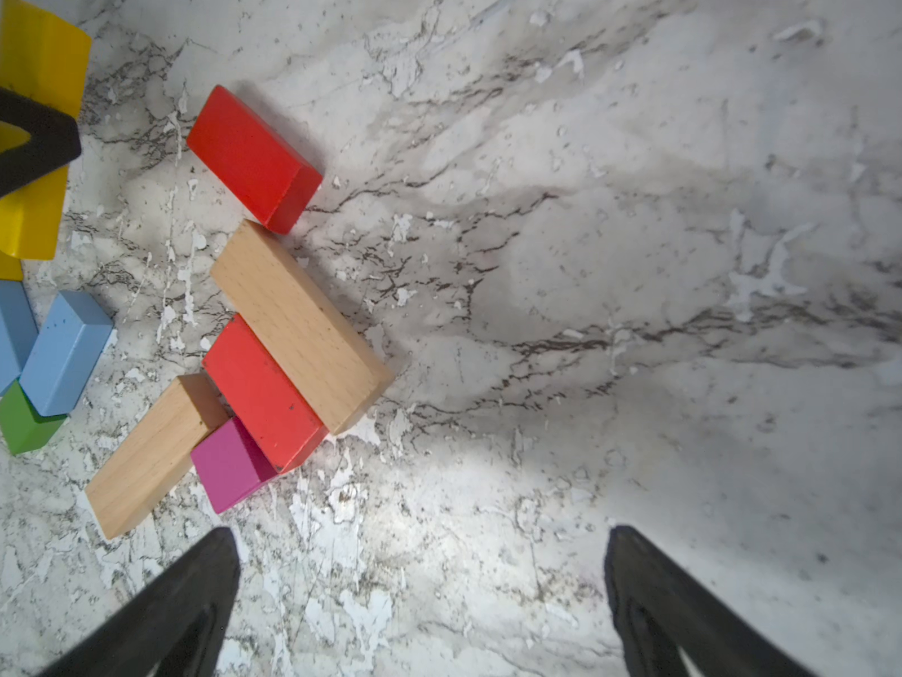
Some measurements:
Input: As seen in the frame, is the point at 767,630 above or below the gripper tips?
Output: Below.
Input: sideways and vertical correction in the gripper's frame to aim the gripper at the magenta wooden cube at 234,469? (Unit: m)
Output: 0.08 metres left / 0.03 metres down.
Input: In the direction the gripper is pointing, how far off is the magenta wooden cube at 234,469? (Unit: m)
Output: 0.06 metres.
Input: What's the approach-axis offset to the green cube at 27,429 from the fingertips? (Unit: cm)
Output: 11 centimetres.
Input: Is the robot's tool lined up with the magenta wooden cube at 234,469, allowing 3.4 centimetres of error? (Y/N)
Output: N.
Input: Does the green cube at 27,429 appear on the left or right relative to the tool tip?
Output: Left.
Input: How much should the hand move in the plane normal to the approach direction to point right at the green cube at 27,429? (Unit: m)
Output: 0.22 metres left / 0.05 metres down.
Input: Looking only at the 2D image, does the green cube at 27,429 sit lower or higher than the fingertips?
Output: Higher.
